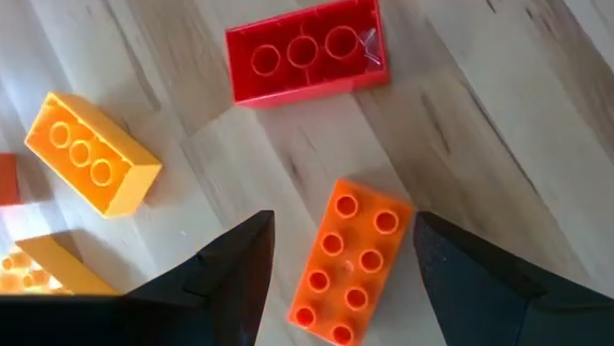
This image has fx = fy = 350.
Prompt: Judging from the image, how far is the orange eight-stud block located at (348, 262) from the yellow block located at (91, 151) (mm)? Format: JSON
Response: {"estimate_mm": 134}

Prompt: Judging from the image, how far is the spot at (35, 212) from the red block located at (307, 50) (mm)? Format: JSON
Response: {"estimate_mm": 194}

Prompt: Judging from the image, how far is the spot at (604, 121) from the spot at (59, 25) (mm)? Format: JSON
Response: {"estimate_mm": 273}

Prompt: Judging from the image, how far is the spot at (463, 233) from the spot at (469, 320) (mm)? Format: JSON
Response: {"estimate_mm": 21}

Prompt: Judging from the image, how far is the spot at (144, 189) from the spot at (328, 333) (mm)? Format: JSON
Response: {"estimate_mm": 114}

